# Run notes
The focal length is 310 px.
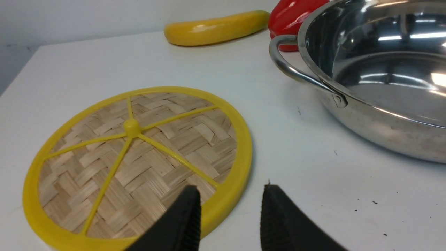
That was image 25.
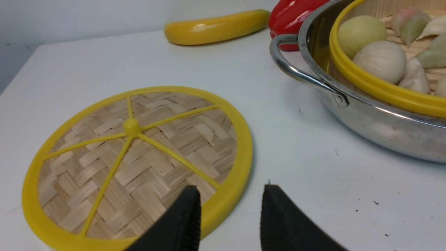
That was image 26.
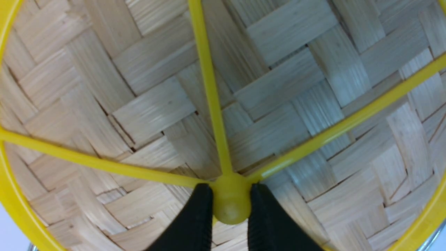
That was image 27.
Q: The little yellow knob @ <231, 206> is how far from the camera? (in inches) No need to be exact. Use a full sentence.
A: The distance between the lens and the little yellow knob @ <231, 206> is 4 inches.
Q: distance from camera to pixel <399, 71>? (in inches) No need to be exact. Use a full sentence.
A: Along the camera's viewing axis, pixel <399, 71> is 5 inches out.
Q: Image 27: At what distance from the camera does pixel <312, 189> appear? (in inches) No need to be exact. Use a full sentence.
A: Relative to the camera, pixel <312, 189> sits at a depth of 5 inches.
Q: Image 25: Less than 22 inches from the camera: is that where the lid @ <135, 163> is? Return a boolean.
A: True
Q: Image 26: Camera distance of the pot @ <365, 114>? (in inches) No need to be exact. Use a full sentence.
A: The pot @ <365, 114> sits 10 inches from the camera.
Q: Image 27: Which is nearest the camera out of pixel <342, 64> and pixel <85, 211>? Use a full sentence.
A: Between pixel <342, 64> and pixel <85, 211>, the one that comes first in depth is pixel <342, 64>.
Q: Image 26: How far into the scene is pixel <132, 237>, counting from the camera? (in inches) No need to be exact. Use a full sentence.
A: The distance between the lens and pixel <132, 237> is 9 inches.
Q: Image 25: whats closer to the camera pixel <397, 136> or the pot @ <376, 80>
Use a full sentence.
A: Of the pot @ <376, 80> and pixel <397, 136>, the one nearer the lens is pixel <397, 136>.
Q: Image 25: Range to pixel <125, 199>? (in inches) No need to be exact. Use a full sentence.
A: Looking through the camera, pixel <125, 199> is about 10 inches away.
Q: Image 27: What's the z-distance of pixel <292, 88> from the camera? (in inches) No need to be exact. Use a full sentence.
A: The depth of pixel <292, 88> is 4 inches.
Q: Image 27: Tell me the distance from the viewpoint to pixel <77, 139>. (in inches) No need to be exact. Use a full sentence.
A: The distance between the camera and pixel <77, 139> comes out to 5 inches.
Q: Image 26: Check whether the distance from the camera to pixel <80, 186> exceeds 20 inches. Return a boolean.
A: False
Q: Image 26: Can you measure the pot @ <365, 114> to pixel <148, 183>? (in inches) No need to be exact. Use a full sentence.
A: As the crow flies, the pot @ <365, 114> to pixel <148, 183> is 7 inches.
